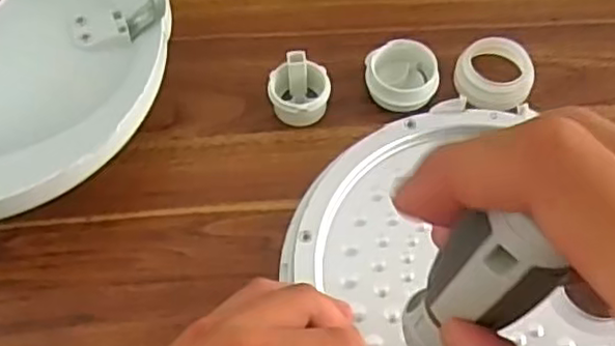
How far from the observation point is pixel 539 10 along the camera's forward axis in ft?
1.48

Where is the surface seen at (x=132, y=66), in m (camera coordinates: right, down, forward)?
(-0.100, -0.061, 0.392)

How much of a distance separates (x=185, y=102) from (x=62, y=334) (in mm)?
149

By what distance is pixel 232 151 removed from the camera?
0.40 metres

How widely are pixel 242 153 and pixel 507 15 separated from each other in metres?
0.20

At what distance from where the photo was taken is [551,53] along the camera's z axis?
436 mm

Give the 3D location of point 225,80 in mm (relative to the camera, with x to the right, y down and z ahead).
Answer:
(-50, -57, 419)

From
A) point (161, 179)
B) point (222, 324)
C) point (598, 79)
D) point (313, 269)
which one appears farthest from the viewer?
point (598, 79)

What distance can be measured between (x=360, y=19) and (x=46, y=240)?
0.773 feet

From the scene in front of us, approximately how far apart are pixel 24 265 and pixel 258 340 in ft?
0.55

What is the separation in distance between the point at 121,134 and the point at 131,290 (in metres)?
0.08

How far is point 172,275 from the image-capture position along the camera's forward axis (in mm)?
358

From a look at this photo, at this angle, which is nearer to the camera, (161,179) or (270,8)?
(161,179)

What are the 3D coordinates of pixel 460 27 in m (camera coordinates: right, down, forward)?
(0.099, -0.094, 0.445)

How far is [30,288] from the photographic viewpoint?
356 mm

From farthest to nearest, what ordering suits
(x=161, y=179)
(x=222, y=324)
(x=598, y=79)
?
(x=598, y=79) > (x=161, y=179) > (x=222, y=324)

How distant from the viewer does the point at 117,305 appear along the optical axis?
34.9 centimetres

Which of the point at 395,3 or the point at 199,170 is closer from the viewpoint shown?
the point at 199,170

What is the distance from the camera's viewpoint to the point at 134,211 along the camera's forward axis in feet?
1.24

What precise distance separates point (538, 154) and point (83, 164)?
256mm

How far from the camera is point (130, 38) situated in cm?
39.6

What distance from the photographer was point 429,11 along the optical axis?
45.3cm

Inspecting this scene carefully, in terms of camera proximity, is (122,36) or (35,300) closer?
(35,300)
